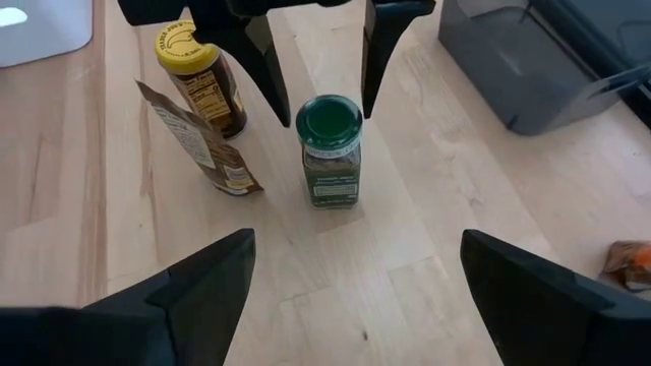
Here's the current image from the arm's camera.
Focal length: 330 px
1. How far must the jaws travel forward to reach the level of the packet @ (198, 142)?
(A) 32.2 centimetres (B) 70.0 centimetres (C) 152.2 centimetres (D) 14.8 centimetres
(D) 14.8 centimetres
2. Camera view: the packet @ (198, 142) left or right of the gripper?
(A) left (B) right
(A) left
